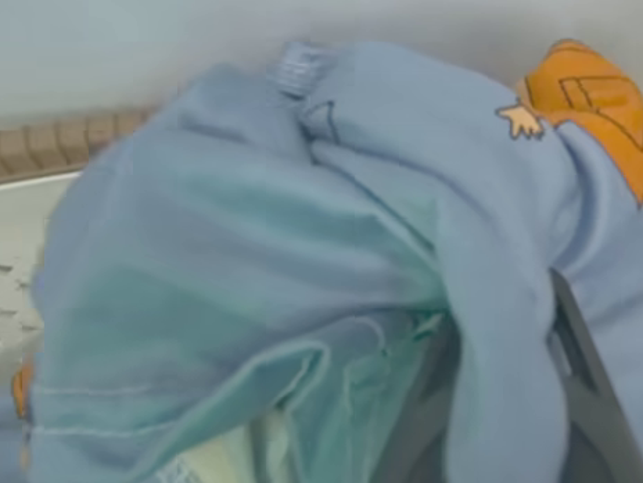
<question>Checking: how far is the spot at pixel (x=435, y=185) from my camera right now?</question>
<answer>8.9cm or so.</answer>
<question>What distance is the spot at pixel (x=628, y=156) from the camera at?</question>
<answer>The camera is 10.8cm from the spot at pixel (x=628, y=156).</answer>
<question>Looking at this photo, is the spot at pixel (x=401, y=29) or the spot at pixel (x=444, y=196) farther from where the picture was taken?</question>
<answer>I'd go with the spot at pixel (x=401, y=29).</answer>
